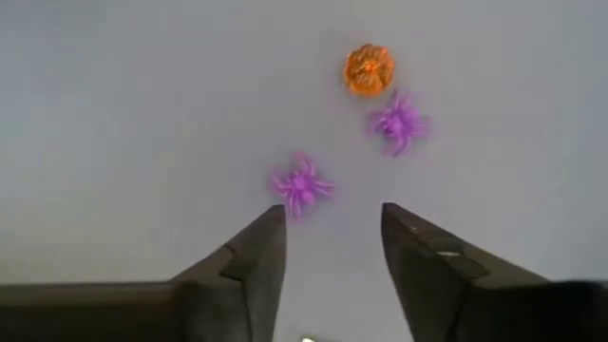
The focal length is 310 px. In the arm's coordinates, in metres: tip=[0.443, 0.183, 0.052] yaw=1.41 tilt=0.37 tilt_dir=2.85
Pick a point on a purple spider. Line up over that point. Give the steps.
Purple spider: pixel (296, 185)
Spot straight below the gripper: (319, 208)
Offset right in the picture: about -0.012 m
Offset up in the picture: about 0.012 m
Picture right, in the arm's axes = (cos(yaw), sin(yaw)) = (cos(1.41), sin(1.41)) = (0.160, 0.987)
Picture up, in the arm's axes = (-sin(yaw), cos(yaw)) = (-0.987, 0.160)
Move = offset right * picture right + offset up * picture up = -0.012 * (0.160, 0.987) + 0.012 * (-0.987, 0.160) = (-0.014, -0.010) m
Target = tip + move = (0.443, 0.183) + (-0.014, -0.010) = (0.429, 0.173) m
Length of the move = sqrt((-0.014)^2 + (-0.010)^2) = 0.017 m
Lined up already (within 0.02 m)? 0.017 < 0.02, so yes
